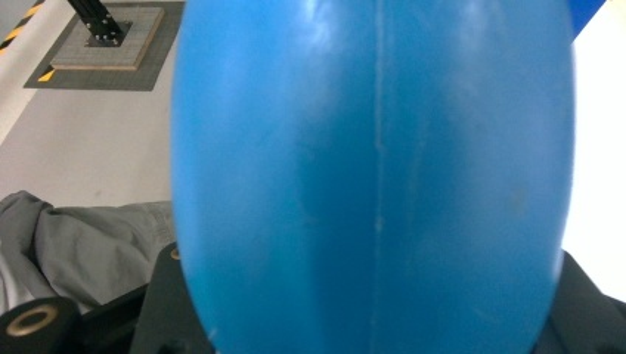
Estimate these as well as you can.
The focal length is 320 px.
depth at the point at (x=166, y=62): 146 centimeters
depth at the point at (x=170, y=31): 156 centimeters
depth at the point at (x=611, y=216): 30 centimeters
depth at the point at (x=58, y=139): 130 centimeters
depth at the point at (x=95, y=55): 148 centimeters
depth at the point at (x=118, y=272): 40 centimeters
